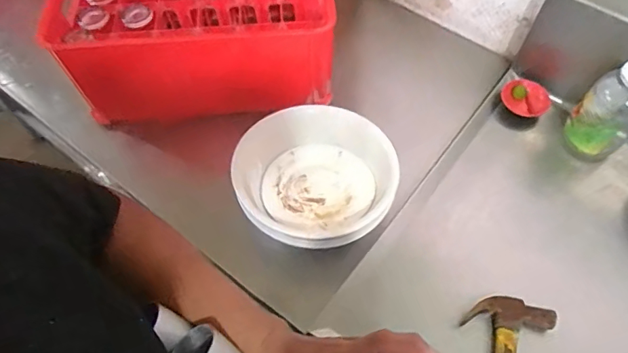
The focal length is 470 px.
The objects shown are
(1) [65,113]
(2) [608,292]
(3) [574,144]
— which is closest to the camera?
(2) [608,292]

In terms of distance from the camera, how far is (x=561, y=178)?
859 mm

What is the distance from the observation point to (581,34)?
835 millimetres

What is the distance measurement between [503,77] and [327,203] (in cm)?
45.3

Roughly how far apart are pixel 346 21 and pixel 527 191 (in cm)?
62.4

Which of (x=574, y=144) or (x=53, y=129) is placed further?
(x=53, y=129)

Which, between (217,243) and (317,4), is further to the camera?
(317,4)

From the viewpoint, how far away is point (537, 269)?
2.441ft

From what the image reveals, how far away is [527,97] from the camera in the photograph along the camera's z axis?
0.890 meters

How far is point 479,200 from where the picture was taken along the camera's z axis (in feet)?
2.655

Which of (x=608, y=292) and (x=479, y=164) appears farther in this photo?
(x=479, y=164)

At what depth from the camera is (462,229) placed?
78.1cm

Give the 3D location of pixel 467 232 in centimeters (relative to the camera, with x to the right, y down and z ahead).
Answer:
(25.3, 9.2, 77.7)

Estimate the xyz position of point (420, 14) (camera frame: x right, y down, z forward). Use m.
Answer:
(0.244, -0.372, 1.084)

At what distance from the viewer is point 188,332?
0.418 metres

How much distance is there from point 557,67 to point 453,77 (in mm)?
191

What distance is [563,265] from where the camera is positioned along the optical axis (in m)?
0.748

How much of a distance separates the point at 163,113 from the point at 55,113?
227mm

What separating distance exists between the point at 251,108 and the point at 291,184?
0.819 feet

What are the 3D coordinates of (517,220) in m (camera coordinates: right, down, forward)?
(0.340, 0.073, 0.786)

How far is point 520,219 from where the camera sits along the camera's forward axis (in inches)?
30.94

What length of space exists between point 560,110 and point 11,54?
118.8cm

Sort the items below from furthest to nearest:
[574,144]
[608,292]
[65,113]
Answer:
1. [65,113]
2. [574,144]
3. [608,292]
